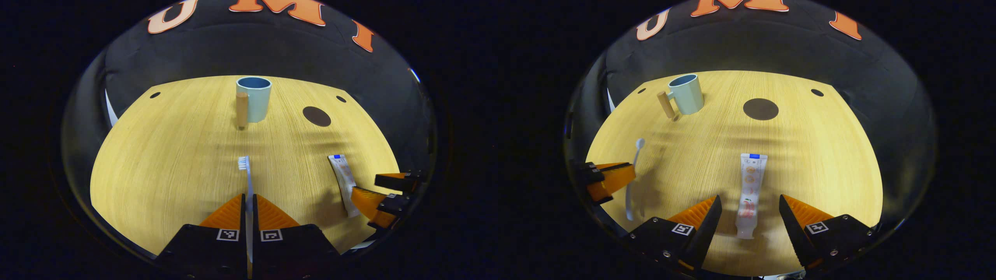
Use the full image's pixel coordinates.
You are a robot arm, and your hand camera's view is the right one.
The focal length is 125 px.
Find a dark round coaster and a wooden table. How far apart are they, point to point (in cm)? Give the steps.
Dark round coaster: at (760, 109), depth ≈ 32.3 cm
Wooden table: at (817, 155), depth ≈ 24.1 cm
Difference across the image ≈ 17.8 cm
Depth difference = 32.3 - 24.1 = 8.2 cm
Total distance = √(difference across the image² + depth difference²) = √(17.8² + 8.2²) = 19.6 cm
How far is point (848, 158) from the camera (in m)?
0.234
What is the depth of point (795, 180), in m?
0.211
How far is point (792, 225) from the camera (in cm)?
8.8
